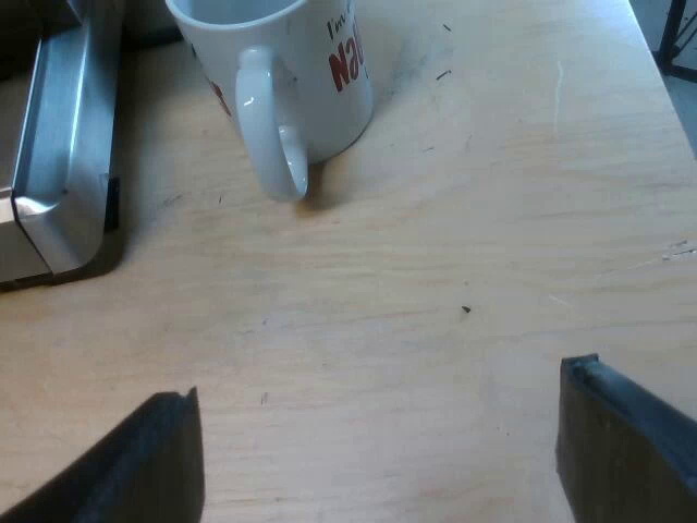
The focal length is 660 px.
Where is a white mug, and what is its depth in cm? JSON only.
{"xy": [317, 75], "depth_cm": 30.4}
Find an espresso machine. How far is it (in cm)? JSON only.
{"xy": [60, 142], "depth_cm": 32.3}
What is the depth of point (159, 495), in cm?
9.2
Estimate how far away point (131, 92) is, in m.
0.408
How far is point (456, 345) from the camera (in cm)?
28.8
